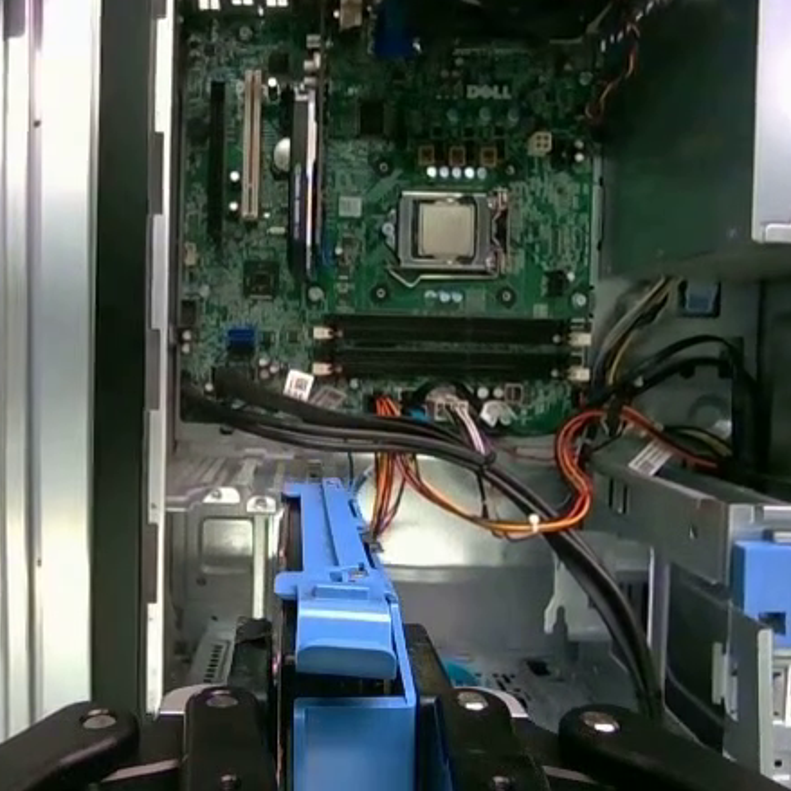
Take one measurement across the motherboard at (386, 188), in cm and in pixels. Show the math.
True size: about 20.6 cm
Edge pixels: (378, 391), (393, 38)
Size in pixels = sqrt((393 - 378)^2 + (391 - 38)^2) = 353 px
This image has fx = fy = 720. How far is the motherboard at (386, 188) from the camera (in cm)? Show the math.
Distance = focal length * true size / size in pixels = 720 * 20.6 / 353 = 42.0 cm
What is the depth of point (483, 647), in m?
0.444
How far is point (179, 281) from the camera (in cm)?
42.4
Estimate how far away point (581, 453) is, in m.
0.408
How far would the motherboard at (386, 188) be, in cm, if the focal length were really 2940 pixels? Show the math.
Distance = focal length * true size / size in pixels = 2940 * 20.6 / 353 = 171.6 cm
